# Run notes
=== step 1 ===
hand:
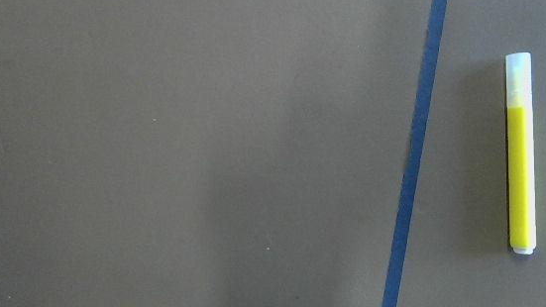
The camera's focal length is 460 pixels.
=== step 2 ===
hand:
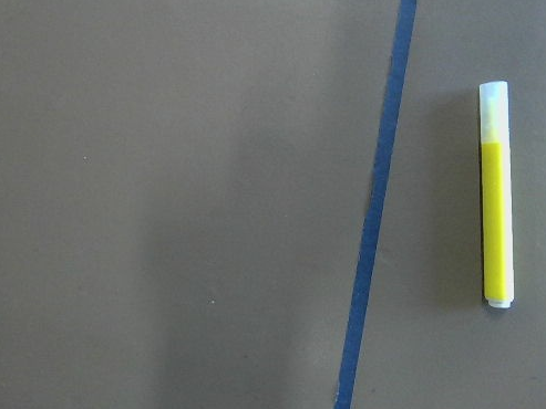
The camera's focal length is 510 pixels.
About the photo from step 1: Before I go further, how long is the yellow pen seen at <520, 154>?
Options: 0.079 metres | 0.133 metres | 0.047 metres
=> 0.133 metres
